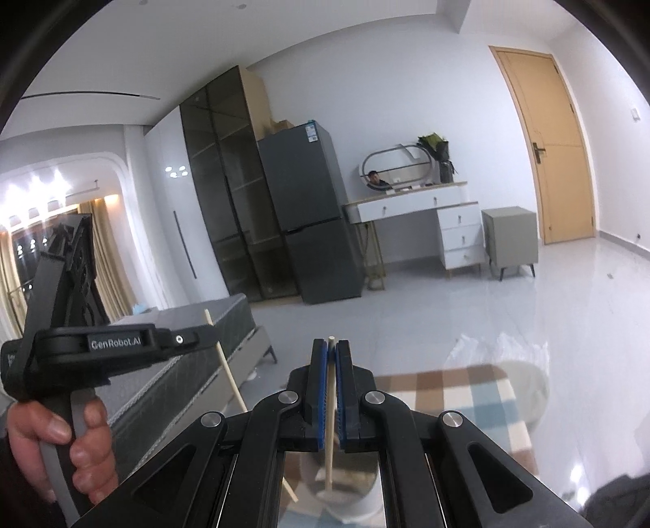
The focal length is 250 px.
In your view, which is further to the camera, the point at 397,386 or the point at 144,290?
the point at 144,290

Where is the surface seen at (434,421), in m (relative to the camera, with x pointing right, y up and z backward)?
(0.034, -0.045, -0.068)

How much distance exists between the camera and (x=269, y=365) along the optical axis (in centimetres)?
138.5

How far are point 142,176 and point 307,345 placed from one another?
2603mm

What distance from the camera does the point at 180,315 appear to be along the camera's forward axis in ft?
4.112

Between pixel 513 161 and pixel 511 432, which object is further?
pixel 513 161

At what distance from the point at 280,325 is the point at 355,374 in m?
1.839

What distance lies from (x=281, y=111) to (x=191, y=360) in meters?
2.331

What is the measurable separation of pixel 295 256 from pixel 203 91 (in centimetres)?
193.3

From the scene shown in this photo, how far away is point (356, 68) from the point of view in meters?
1.713

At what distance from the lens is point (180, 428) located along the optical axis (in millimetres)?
674

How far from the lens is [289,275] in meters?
2.175

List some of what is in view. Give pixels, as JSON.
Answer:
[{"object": "white utensil holder", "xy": [354, 498]}]

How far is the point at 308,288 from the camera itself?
2.052 metres

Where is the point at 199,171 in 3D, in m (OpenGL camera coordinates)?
(-1.268, 1.065, -1.990)

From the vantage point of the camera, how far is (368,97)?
5.966 ft

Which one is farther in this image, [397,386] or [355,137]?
[355,137]

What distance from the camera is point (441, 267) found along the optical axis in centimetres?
211.2
